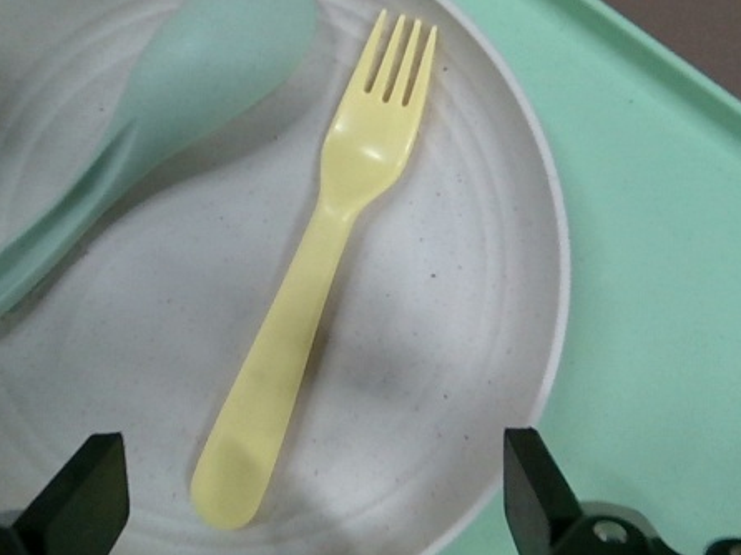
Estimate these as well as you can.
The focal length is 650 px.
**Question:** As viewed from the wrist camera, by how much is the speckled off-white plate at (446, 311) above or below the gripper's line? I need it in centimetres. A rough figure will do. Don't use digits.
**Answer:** up: three centimetres

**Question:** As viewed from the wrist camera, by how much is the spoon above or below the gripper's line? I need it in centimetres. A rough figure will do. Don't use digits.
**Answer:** up: eleven centimetres

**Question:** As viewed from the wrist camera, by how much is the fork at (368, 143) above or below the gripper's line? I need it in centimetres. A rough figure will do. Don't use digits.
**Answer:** up: eight centimetres

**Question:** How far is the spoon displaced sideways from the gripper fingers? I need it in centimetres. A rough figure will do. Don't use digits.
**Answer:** left: two centimetres

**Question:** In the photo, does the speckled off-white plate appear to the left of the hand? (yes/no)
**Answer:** no

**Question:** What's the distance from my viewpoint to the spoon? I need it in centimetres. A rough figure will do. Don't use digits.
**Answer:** eighteen centimetres

